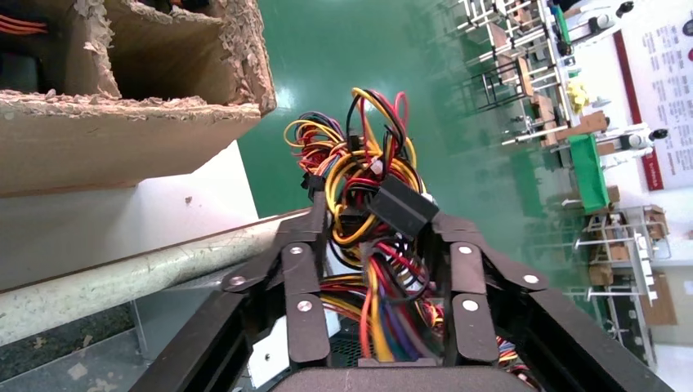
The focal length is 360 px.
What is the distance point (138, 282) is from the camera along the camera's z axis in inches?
9.08

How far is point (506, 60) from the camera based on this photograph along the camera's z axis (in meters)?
3.58

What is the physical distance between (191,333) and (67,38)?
239mm

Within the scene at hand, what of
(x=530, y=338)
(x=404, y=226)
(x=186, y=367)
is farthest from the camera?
(x=404, y=226)

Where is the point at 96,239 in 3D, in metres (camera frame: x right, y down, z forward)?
(-0.263, 0.042, 0.369)

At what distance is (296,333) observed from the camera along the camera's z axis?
0.09 m

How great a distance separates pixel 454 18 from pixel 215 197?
3620 millimetres

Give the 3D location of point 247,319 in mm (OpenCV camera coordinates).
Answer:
(-29, 35, 103)

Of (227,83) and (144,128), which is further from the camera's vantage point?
(227,83)

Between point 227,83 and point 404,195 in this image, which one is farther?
point 227,83

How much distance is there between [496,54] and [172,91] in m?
3.84

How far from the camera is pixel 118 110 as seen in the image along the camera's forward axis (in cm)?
18.6

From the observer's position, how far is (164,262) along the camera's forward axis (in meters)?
0.25

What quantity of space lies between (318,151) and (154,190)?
21.8 cm

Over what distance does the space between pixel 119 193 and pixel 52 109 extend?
26.1 centimetres

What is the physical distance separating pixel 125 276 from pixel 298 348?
195 millimetres

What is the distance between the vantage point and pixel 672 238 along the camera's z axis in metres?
4.71

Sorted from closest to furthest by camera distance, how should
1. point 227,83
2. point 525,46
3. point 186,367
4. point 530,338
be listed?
point 186,367, point 530,338, point 227,83, point 525,46

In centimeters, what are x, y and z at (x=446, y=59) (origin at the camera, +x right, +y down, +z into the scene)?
(86.4, -124.5, 313.6)

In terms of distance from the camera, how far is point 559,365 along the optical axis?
89 millimetres

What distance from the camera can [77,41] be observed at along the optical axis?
0.21 metres

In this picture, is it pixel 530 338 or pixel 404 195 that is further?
pixel 404 195

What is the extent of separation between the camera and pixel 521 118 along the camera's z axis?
13.731 feet
